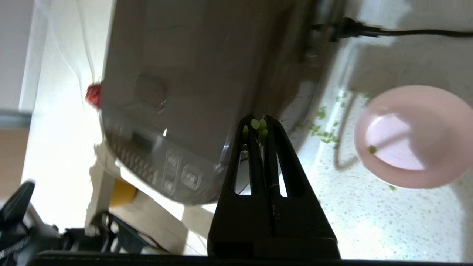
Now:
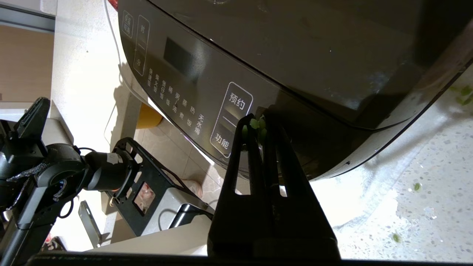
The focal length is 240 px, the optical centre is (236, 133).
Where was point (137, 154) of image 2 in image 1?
[113, 224]
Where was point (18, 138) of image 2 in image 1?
[4, 220]
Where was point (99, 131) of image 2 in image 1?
[73, 211]
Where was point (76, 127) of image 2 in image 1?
[48, 212]
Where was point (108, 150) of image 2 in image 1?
[83, 228]
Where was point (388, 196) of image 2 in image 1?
hidden
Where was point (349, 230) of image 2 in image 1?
hidden
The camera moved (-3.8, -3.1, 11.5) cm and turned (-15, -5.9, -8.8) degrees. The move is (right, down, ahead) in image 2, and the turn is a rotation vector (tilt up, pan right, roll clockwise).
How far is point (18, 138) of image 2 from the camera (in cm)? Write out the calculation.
In image 1: (4, 220)
Lens distortion: small
With the camera's turn undone = (4, 220) rotated by (15, 5.9, 8.8) degrees = (50, 120)
Parallax in x = 50 - 18 = 32 px
Pixels from centre = 50 - 236 = -186 px
Depth = (focal length * move right - pixels from centre * move ahead) / parallax = (240 * (-3.8) - (-186) * 11.5) / 32 = (-912 - (-2139)) / 32 = 1227 / 32 = 38.3 cm
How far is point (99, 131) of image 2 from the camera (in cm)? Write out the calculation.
In image 1: (73, 211)
Lens distortion: small
With the camera's turn undone = (73, 211) rotated by (15, 5.9, 8.8) degrees = (107, 122)
Parallax in y = 122 - 131 = -9 px, too small to triangulate
Depth by eye ≈ 71.9 cm
